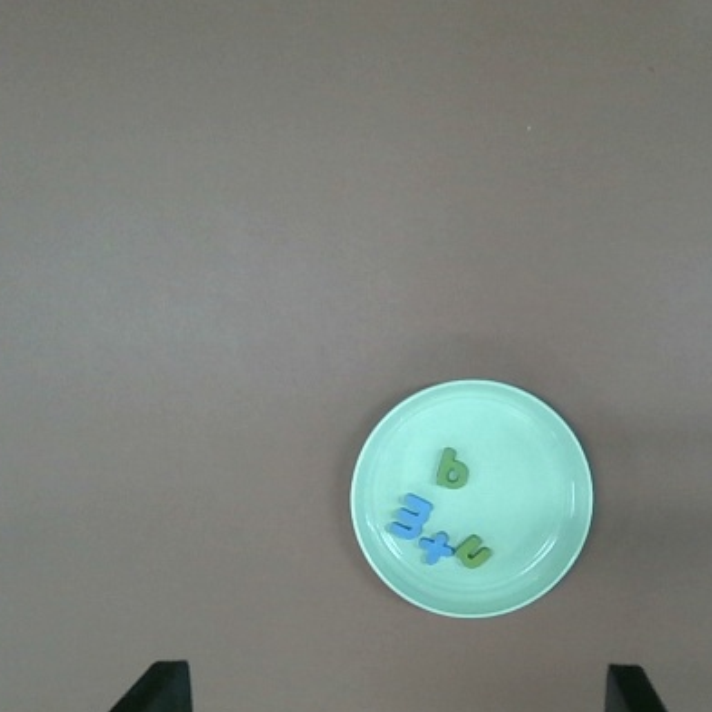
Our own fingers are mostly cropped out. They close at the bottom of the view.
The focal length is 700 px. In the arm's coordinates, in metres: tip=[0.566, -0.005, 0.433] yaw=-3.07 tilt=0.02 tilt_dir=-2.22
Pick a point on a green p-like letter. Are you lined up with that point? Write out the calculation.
Green p-like letter: at (450, 471)
Spot straight below the gripper: (424, 475)
Gap right in the picture: about 0.022 m
Gap up in the picture: about 0.002 m
Picture right, in the arm's axes = (cos(yaw), sin(yaw)) = (cos(-3.07), sin(-3.07)) = (-0.997, -0.072)
Picture up, in the arm's axes = (-sin(yaw), cos(yaw)) = (0.072, -0.997)
Move = gap right * picture right + gap up * picture up = 0.022 * (-0.997, -0.072) + 0.002 * (0.072, -0.997) = (-0.022, -0.004) m
New position = tip + move = (0.566, -0.005) + (-0.022, -0.004) = (0.544, -0.009) m
Distance to move = sqrt((-0.022)^2 + (-0.004)^2) = 0.022 m
Lined up (within 0.02 m)? 0.022 >= 0.02, so no
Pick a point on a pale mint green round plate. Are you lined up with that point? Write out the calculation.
Pale mint green round plate: at (491, 529)
Spot straight below the gripper: (424, 475)
Gap right in the picture: about 0.057 m
Gap up in the picture: about -0.048 m
Picture right, in the arm's axes = (cos(yaw), sin(yaw)) = (cos(-3.07), sin(-3.07)) = (-0.997, -0.072)
Picture up, in the arm's axes = (-sin(yaw), cos(yaw)) = (0.072, -0.997)
Move = gap right * picture right + gap up * picture up = 0.057 * (-0.997, -0.072) + (-0.048) * (0.072, -0.997) = (-0.060, 0.044) m
New position = tip + move = (0.566, -0.005) + (-0.060, 0.044) = (0.506, 0.039) m
Distance to move = sqrt((-0.060)^2 + 0.044^2) = 0.074 m
Lined up (within 0.02 m)? 0.074 >= 0.02, so no
